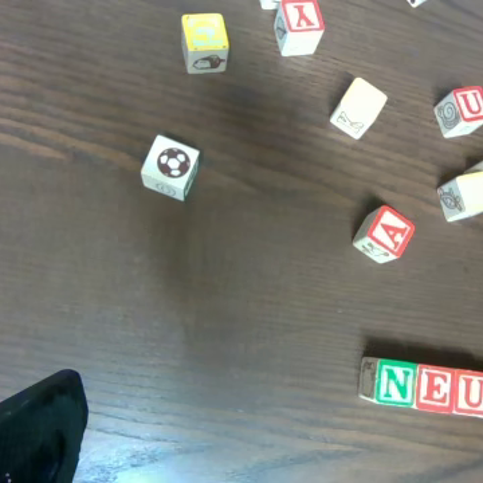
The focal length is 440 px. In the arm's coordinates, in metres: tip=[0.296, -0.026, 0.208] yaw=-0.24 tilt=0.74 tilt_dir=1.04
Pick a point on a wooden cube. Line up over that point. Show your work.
Wooden cube: pixel (353, 116)
Where the gripper would land: (211, 364)
Error right in the image ≈ 0.095 m
Error up in the image ≈ 0.187 m
Image right, in the arm's axes = (cos(yaw), sin(yaw)) = (cos(-0.24), sin(-0.24)) = (0.971, -0.238)
Image up, in the arm's axes = (-sin(yaw), cos(yaw)) = (0.238, 0.971)
Move = error right × image right + error up × image up = 0.095 × (0.971, -0.238) + 0.187 × (0.238, 0.971) = (0.137, 0.159) m
New position = tip + move = (0.296, -0.026) + (0.137, 0.159) = (0.433, 0.133) m
Length of the move = √(0.137² + 0.159²) = 0.210 m
Lined up before the move (within 0.02 m)? 0.210 ≥ 0.02, so no
